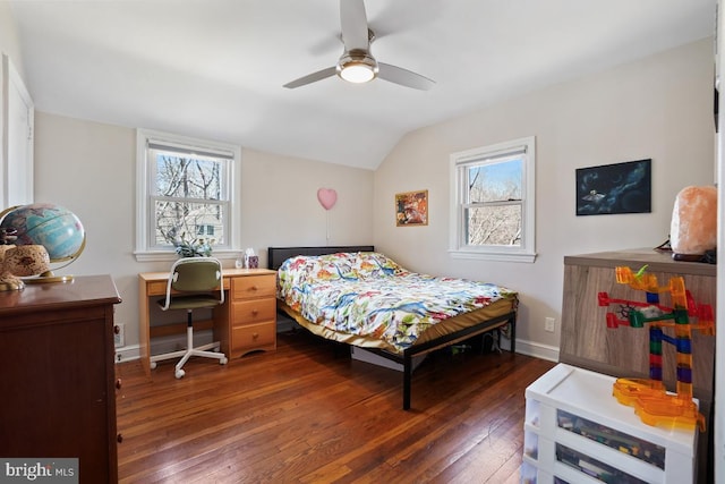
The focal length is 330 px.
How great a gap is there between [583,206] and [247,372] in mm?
3017

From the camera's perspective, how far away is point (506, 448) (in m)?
1.74

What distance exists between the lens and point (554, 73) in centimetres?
266

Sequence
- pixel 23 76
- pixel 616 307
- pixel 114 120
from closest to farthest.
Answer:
pixel 616 307, pixel 23 76, pixel 114 120

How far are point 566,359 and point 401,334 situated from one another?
38.5 inches

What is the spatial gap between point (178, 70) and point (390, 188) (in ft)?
8.63

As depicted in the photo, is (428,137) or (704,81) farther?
(428,137)

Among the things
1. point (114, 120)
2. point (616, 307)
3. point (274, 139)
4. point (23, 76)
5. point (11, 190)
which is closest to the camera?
point (616, 307)

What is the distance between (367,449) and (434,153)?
9.95ft

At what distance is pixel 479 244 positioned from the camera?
3.50 metres

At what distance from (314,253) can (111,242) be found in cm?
193

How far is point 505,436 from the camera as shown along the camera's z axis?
6.03 ft

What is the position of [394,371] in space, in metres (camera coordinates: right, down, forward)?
(0.26, 1.04, 2.70)

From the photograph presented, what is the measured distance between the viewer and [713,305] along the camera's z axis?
1.03 metres

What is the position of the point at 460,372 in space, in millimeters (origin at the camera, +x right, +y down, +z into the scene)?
(785, 1044, 2676)

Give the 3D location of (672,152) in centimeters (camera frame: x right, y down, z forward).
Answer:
(214, -62, 231)

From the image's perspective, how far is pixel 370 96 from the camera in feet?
10.1

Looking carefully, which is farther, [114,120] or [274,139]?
[274,139]

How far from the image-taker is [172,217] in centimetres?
320

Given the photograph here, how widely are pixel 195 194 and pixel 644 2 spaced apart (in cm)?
365

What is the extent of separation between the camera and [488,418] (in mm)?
2014

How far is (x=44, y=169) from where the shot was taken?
2.56 meters

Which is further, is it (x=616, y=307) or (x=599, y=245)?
(x=599, y=245)
